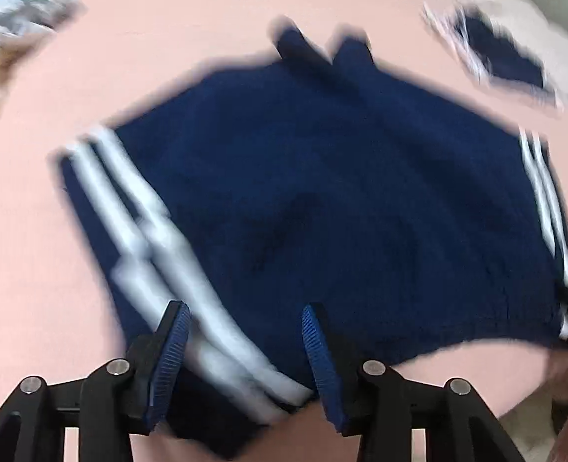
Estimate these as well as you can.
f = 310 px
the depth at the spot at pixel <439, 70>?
The depth is 28.5 centimeters.
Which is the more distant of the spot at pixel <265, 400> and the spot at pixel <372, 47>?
The spot at pixel <372, 47>, by depth.
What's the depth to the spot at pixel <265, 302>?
The depth is 14.1 centimeters.
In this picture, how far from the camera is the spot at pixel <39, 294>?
Looks like 13.2 centimeters.
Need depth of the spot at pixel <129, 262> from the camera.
I'd estimate 14.4 centimeters.
